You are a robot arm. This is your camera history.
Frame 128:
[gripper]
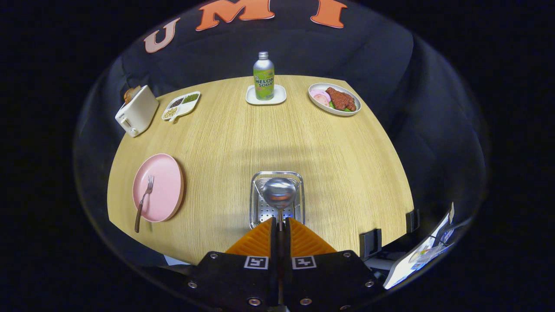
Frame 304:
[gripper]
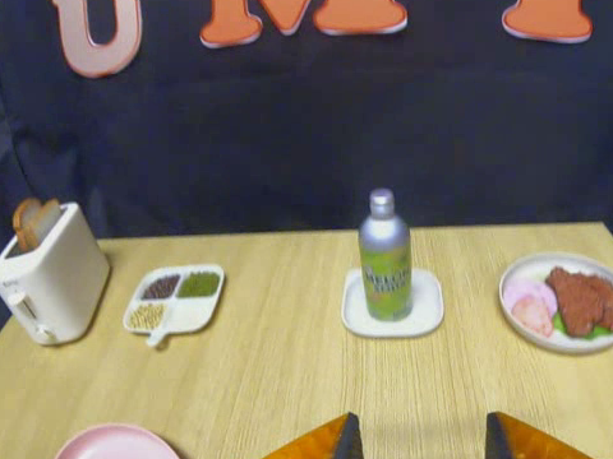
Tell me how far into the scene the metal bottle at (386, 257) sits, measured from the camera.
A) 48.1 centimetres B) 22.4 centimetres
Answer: A
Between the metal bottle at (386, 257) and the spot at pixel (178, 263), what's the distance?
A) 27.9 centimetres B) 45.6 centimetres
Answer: B
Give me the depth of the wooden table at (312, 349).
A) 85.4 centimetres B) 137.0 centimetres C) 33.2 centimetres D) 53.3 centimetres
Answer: D
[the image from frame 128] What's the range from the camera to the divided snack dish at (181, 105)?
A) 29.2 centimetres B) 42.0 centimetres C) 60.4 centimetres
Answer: B
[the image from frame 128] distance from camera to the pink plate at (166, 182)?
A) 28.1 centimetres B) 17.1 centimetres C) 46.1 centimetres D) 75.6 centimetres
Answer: A
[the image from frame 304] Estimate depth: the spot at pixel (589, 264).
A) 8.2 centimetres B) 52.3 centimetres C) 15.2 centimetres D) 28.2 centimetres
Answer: B
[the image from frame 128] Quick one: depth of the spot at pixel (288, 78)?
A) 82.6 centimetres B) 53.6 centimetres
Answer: B
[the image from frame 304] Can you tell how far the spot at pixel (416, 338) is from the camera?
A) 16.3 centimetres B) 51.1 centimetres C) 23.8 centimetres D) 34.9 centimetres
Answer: B
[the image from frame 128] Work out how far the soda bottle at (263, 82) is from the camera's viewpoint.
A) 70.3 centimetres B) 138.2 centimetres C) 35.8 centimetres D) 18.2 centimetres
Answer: C
